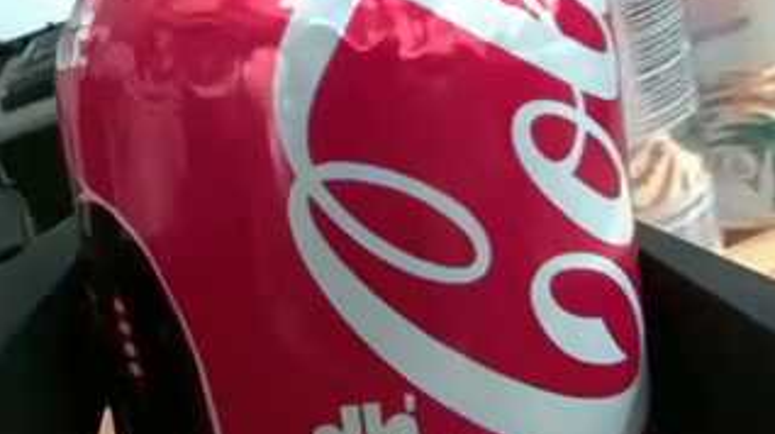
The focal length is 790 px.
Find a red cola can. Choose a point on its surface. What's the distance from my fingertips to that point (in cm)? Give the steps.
Where the fingertips would meet: at (383, 243), depth: about 10.9 cm
Red cola can: at (361, 208), depth: about 7.0 cm
Ahead = object depth - fingertip depth = 7.0 - 10.9 = -3.9 cm
Right of the fingertips: about -0.6 cm
Down from the fingertips: about -1.0 cm
Total distance = sqrt(ahead^2 + right^2 + down^2) = sqrt((-3.9)^2 + (-0.6)^2 + (-1.0)^2) = 4.1 cm
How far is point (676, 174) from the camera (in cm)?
18.4
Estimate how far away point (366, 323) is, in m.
0.070
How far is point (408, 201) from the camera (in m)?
0.071
